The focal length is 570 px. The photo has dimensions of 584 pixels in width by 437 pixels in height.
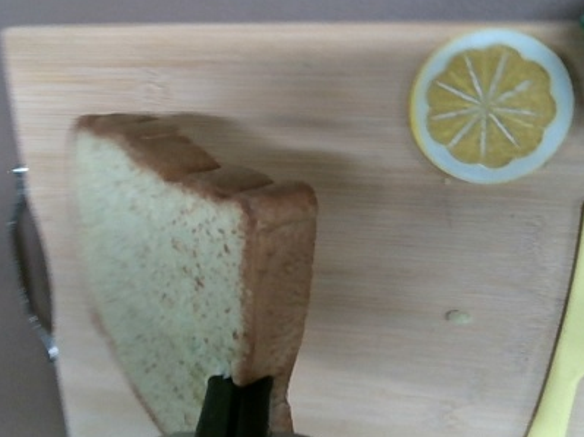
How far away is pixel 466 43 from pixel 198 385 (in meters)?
0.15

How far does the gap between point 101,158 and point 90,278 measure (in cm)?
5.1

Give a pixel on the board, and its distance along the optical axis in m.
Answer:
[363,287], 0.251 m

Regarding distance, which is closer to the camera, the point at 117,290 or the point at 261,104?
the point at 117,290

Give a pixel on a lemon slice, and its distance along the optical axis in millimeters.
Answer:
[493,105], 210 millimeters

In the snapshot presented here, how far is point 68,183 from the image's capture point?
0.854ft

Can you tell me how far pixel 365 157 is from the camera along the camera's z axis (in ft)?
0.75

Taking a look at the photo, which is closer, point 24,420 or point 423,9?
point 423,9

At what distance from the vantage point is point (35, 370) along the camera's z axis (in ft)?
1.05

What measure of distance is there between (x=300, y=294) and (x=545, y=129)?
0.12 meters

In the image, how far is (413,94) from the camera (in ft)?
0.70

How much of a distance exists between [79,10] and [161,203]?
128 millimetres

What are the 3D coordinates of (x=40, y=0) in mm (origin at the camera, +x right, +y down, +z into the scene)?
(-111, -96, 243)

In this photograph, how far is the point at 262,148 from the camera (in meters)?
0.24

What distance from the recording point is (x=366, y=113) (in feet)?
0.73

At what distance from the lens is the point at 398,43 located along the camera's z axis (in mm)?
212

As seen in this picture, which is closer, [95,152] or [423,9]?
[95,152]

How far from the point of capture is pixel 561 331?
24.1 centimetres

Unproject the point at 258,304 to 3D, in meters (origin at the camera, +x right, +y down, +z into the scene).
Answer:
(-0.009, 0.023, 0.153)

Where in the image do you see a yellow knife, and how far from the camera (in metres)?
(568, 358), 0.244 metres
